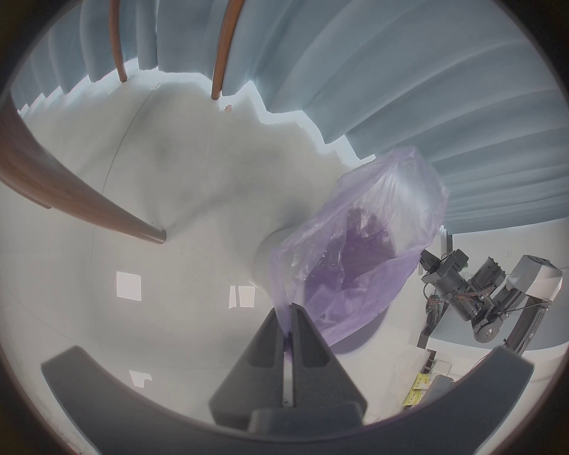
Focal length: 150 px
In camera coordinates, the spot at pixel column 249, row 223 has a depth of 0.38 meters.
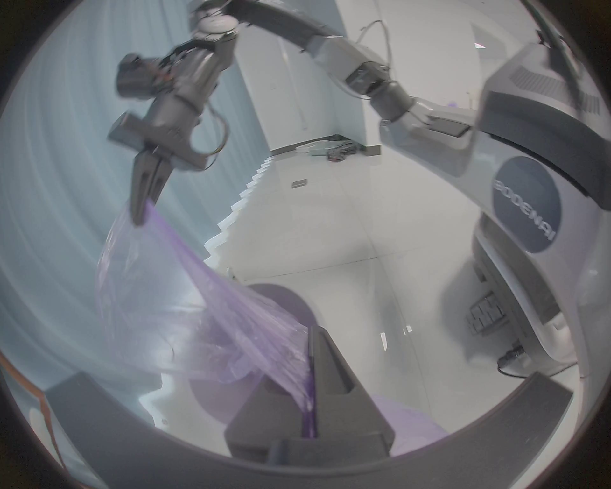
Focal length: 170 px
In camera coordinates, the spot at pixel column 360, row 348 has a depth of 0.35 meters.
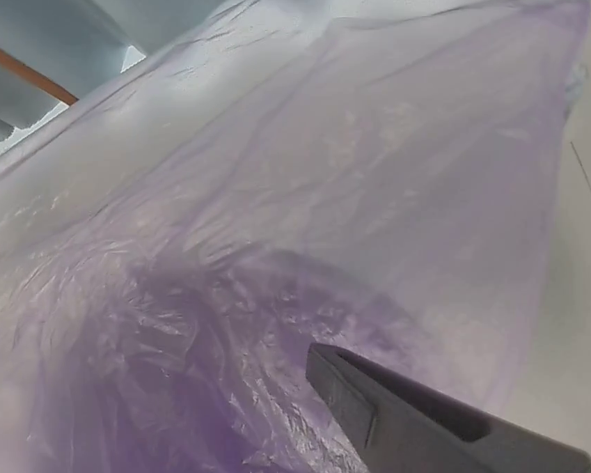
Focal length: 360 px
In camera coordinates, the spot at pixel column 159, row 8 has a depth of 0.38 meters.
